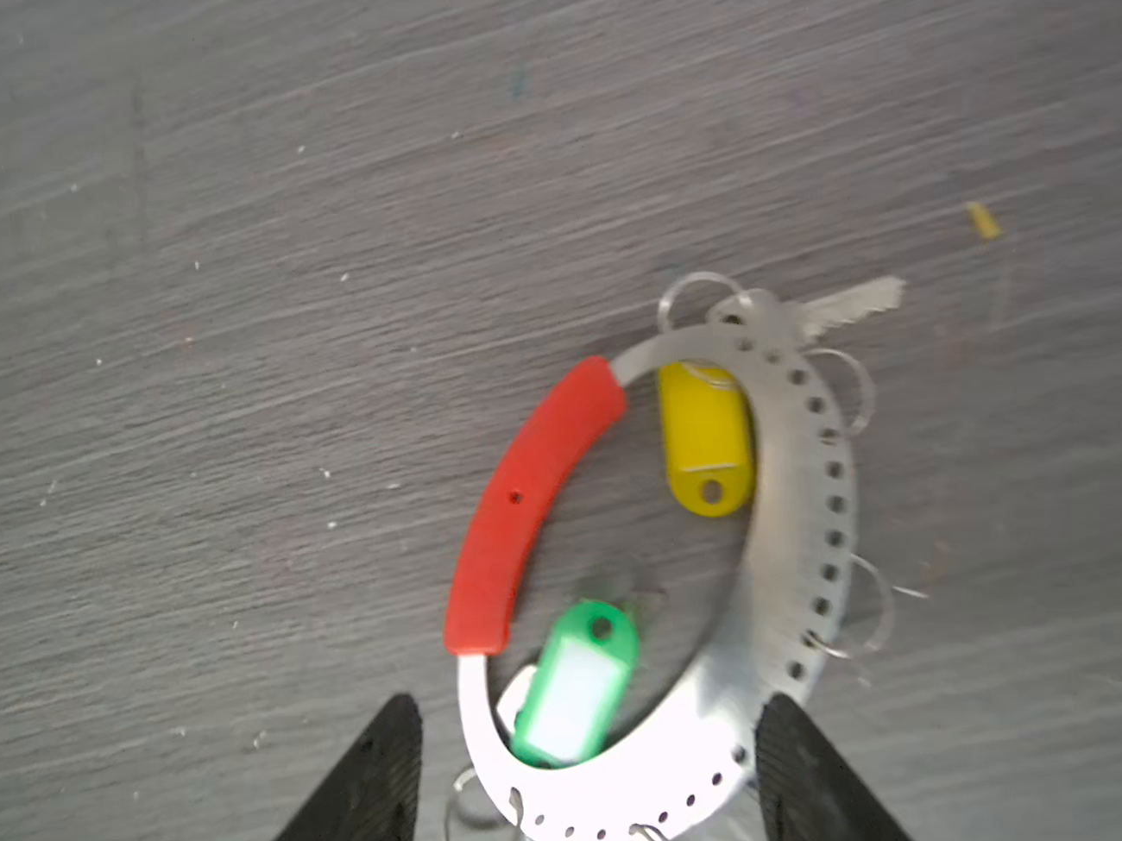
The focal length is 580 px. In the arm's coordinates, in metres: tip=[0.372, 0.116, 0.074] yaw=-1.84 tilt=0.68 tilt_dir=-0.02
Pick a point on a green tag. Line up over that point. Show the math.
Green tag: at (578, 694)
Going straight down, the gripper lands at: (628, 646)
Offset right in the image ~ -0.013 m
Offset up in the image ~ -0.011 m
Image right, in the arm's axes = (cos(yaw), sin(yaw)) = (cos(-1.84), sin(-1.84)) = (-0.266, -0.964)
Image up, in the arm's axes = (-sin(yaw), cos(yaw)) = (0.964, -0.266)
Move = offset right * image right + offset up * image up = -0.013 * (-0.266, -0.964) + (-0.011) * (0.964, -0.266) = (-0.007, 0.015) m
Goal = tip + move = (0.372, 0.116) + (-0.007, 0.015) = (0.365, 0.131) m
Length of the move = sqrt((-0.007)**2 + 0.015**2) = 0.017 m
Lined up to begin with (within 0.02 m)? 0.017 < 0.02, so yes
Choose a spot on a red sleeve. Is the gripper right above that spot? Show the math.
Red sleeve: at (528, 514)
Going straight down, the gripper lands at: (628, 646)
Offset right in the image ~ -0.025 m
Offset up in the image ~ 0.031 m
Image right, in the arm's axes = (cos(yaw), sin(yaw)) = (cos(-1.84), sin(-1.84)) = (-0.266, -0.964)
Image up, in the arm's axes = (-sin(yaw), cos(yaw)) = (0.964, -0.266)
Move = offset right * image right + offset up * image up = -0.025 * (-0.266, -0.964) + 0.031 * (0.964, -0.266) = (0.037, 0.016) m
Goal = tip + move = (0.372, 0.116) + (0.037, 0.016) = (0.409, 0.132) m
Length of the move = sqrt(0.037**2 + 0.016**2) = 0.040 m
Lined up (within 0.02 m)? 0.040 >= 0.02, so no
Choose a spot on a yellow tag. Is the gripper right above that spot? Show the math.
Yellow tag: at (704, 442)
Going straight down, the gripper lands at: (628, 646)
Offset right in the image ~ 0.022 m
Offset up in the image ~ 0.050 m
Image right, in the arm's axes = (cos(yaw), sin(yaw)) = (cos(-1.84), sin(-1.84)) = (-0.266, -0.964)
Image up, in the arm's axes = (-sin(yaw), cos(yaw)) = (0.964, -0.266)
Move = offset right * image right + offset up * image up = 0.022 * (-0.266, -0.964) + 0.050 * (0.964, -0.266) = (0.042, -0.035) m
Goal = tip + move = (0.372, 0.116) + (0.042, -0.035) = (0.414, 0.081) m
Length of the move = sqrt(0.042**2 + (-0.035)**2) = 0.055 m
Lined up (within 0.02 m)? 0.055 >= 0.02, so no
